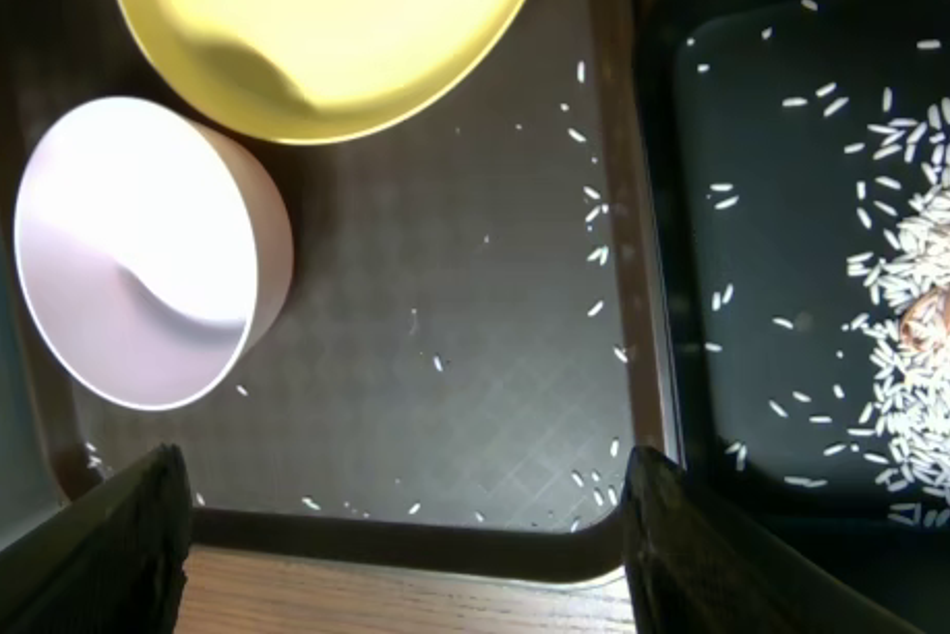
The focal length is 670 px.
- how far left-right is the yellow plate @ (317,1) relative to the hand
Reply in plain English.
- 3.2 cm left to line up with the yellow plate.
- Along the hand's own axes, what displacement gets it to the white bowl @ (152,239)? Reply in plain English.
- Using the gripper's own axes, the move from the fingertips to the white bowl @ (152,239) is 11.3 cm left, 4.8 cm down and 20.9 cm forward.
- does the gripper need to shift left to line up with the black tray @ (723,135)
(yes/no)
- No.
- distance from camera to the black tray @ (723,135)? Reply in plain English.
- Approximately 21.2 cm.
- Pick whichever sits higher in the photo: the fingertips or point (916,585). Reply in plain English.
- The fingertips are higher in the photo.
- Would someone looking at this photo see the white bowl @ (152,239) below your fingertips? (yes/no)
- No.
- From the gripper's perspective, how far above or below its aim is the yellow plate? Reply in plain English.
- Offset is 5.4 cm up.
